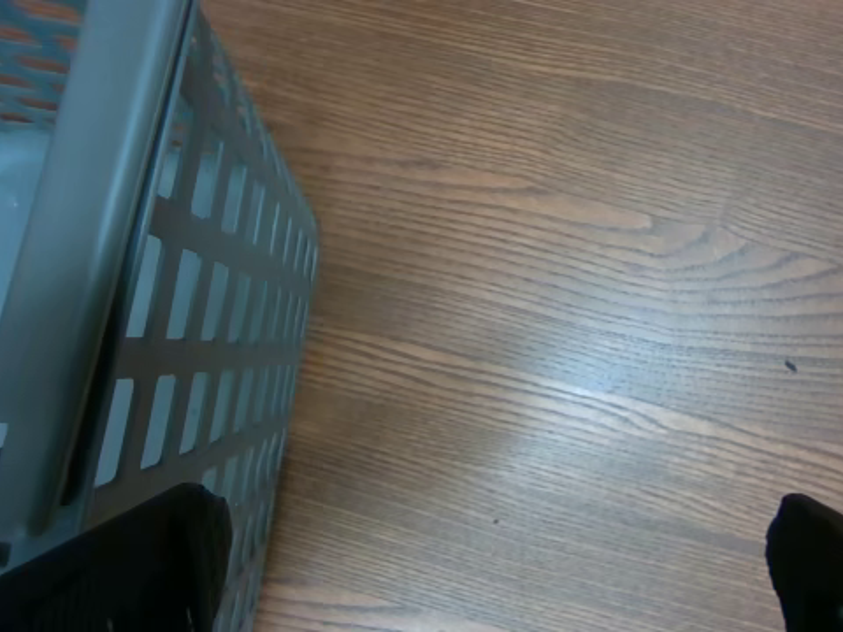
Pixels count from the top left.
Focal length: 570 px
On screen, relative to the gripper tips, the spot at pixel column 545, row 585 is lower.
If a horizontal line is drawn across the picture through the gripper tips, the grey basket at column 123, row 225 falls above it.
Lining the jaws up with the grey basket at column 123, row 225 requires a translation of 72 mm to the left and 40 mm up.
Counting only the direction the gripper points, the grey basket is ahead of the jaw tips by 36 mm.
